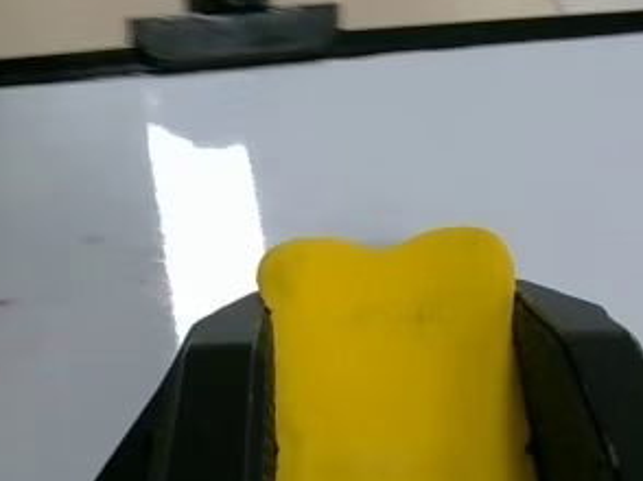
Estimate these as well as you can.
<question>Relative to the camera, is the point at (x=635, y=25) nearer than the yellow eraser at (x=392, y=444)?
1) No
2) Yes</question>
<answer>1</answer>
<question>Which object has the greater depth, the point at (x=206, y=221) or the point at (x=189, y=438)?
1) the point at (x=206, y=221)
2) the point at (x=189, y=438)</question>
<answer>1</answer>
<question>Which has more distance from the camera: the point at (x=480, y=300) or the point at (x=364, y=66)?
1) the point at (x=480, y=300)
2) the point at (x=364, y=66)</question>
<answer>2</answer>
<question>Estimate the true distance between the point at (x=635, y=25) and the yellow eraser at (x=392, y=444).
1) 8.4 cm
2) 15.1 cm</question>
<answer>1</answer>
